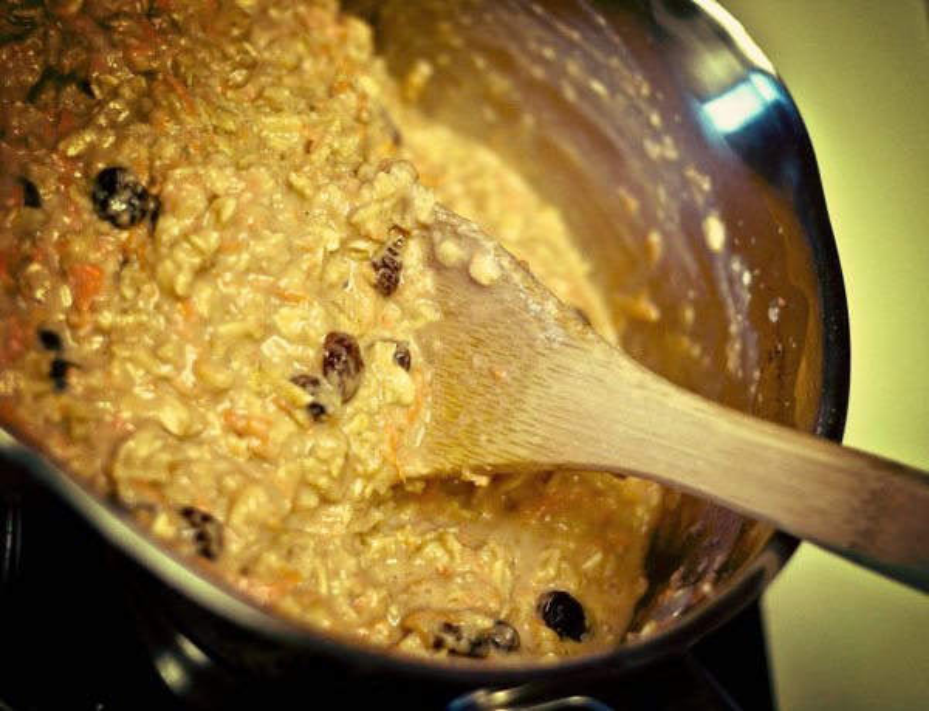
The depth at the raisin at (342, 364) is 27cm.
